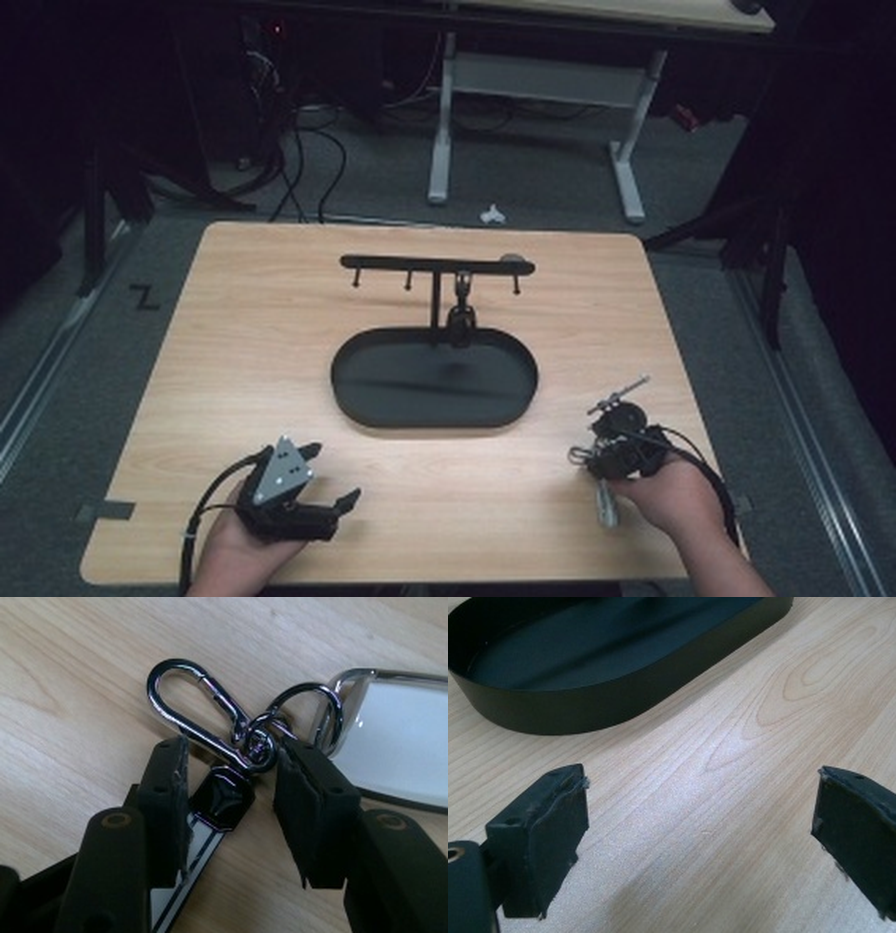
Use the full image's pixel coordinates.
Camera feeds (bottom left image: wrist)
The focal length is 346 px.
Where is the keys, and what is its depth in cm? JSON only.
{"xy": [243, 749], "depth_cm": 9.8}
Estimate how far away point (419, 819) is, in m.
0.12
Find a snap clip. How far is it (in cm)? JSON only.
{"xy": [190, 707], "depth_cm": 11.2}
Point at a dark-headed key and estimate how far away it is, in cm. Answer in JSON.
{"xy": [218, 801], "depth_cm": 10.6}
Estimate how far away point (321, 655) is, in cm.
11.3
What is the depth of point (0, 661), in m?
0.11
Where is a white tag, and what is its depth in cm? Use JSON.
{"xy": [437, 749], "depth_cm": 11.4}
